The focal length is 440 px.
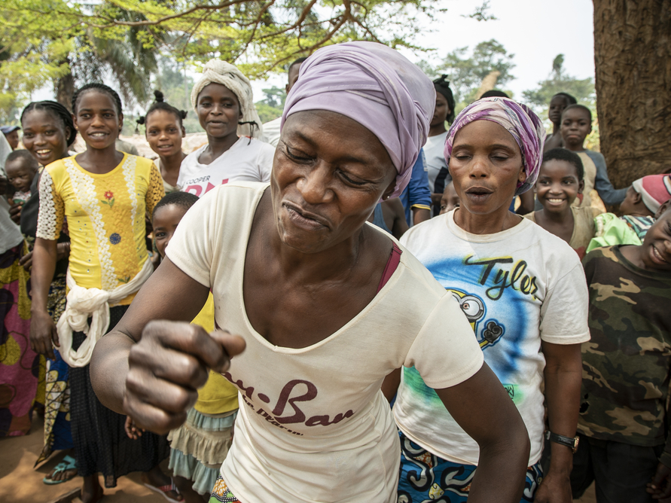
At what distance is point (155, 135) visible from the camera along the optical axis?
3772 millimetres

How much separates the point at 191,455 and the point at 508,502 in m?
1.76

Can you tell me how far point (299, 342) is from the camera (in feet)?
3.80

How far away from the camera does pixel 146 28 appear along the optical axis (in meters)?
6.97

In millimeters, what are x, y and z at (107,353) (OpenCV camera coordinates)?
(-498, 223, 938)

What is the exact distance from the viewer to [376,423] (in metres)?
1.38

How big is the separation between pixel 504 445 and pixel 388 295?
1.75 feet

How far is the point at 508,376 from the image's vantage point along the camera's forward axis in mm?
1610

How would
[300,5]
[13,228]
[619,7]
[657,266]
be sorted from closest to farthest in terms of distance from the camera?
1. [657,266]
2. [13,228]
3. [619,7]
4. [300,5]

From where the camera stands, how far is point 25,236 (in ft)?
10.7

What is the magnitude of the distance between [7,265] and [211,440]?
7.42ft

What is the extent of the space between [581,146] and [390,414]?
4235mm

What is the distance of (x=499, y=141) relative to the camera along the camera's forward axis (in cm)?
164

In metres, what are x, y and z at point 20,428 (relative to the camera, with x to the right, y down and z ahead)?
(-2.47, 1.39, 3.36)

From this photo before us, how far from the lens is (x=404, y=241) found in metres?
1.90

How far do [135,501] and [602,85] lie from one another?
5.26m

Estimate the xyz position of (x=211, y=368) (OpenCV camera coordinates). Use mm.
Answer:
(-197, 186, 687)

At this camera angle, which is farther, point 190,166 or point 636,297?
point 190,166

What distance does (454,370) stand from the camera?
3.62 ft

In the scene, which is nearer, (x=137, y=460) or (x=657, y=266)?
(x=657, y=266)

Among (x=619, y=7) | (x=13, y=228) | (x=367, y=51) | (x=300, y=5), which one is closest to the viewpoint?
(x=367, y=51)

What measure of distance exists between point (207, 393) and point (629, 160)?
435 centimetres

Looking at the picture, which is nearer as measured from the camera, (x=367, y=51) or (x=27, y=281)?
(x=367, y=51)
